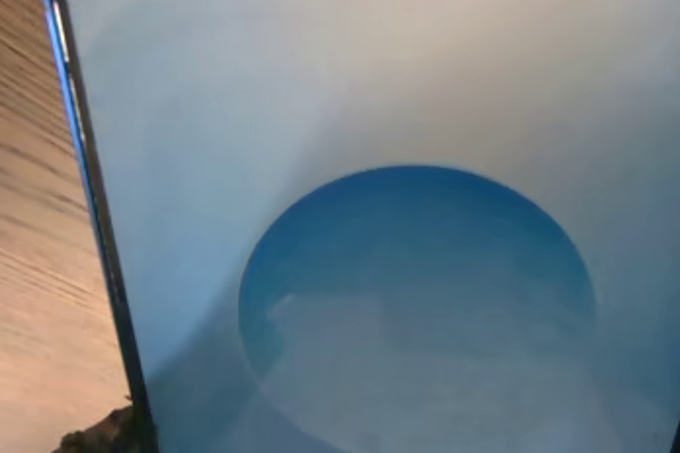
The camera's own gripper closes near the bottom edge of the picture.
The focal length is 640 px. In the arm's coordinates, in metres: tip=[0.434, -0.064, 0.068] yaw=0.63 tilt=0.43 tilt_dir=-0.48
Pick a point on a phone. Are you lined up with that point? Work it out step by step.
Phone: pixel (428, 84)
Where the gripper would land: (420, 446)
Gap right in the picture ≈ 0.004 m
Gap up in the picture ≈ 0.053 m
Picture right, in the arm's axes = (cos(yaw), sin(yaw)) = (cos(0.63), sin(0.63)) = (0.808, 0.589)
Picture up, in the arm's axes = (-sin(yaw), cos(yaw)) = (-0.589, 0.808)
Move = gap right · picture right + gap up · picture up = 0.004 · (0.808, 0.589) + 0.053 · (-0.589, 0.808) = (-0.028, 0.045) m
Target = tip + move = (0.434, -0.064) + (-0.028, 0.045) = (0.406, -0.019) m
Distance to move = √((-0.028)² + 0.045²) = 0.053 m
Lined up (within 0.02 m)? 0.053 ≥ 0.02, so no
